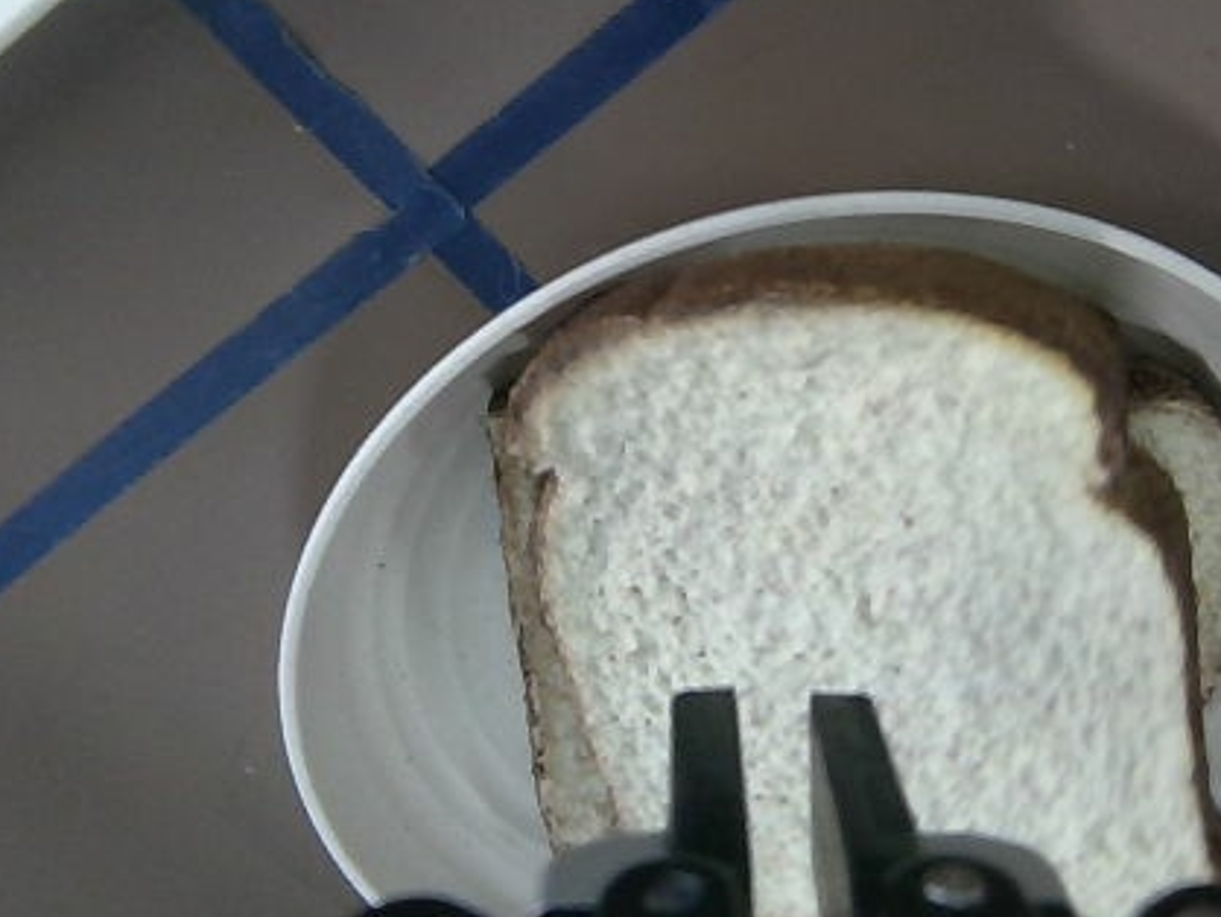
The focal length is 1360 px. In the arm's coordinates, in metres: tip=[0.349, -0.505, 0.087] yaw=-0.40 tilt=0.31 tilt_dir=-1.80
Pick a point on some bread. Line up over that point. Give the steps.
Bread: pixel (798, 471)
Where the gripper would land: (729, 523)
Gap right in the image ~ 0.011 m
Gap up in the image ~ 0.009 m
Image right, in the arm's axes = (cos(yaw), sin(yaw)) = (cos(-0.40), sin(-0.40)) = (0.921, -0.389)
Image up, in the arm's axes = (-sin(yaw), cos(yaw)) = (0.389, 0.921)
Move = gap right * image right + gap up * image up = 0.011 * (0.921, -0.389) + 0.009 * (0.389, 0.921) = (0.014, 0.004) m
Goal = tip + move = (0.349, -0.505) + (0.014, 0.004) = (0.363, -0.501) m
Length of the move = sqrt(0.014**2 + 0.004**2) = 0.015 m
Already lined up (within 0.02 m)? 0.015 < 0.02, so yes
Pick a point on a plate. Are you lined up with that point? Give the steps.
Plate: pixel (404, 684)
Where the gripper would land: (729, 523)
Gap right in the image ~ -0.057 m
Gap up in the image ~ -0.049 m
Image right, in the arm's axes = (cos(yaw), sin(yaw)) = (cos(-0.40), sin(-0.40)) = (0.921, -0.389)
Image up, in the arm's axes = (-sin(yaw), cos(yaw)) = (0.389, 0.921)
Move = gap right * image right + gap up * image up = -0.057 * (0.921, -0.389) + (-0.049) * (0.389, 0.921) = (-0.072, -0.023) m
Goal = tip + move = (0.349, -0.505) + (-0.072, -0.023) = (0.277, -0.528) m
Length of the move = sqrt((-0.072)**2 + (-0.023)**2) = 0.076 m
Lined up (within 0.02 m)? 0.076 >= 0.02, so no
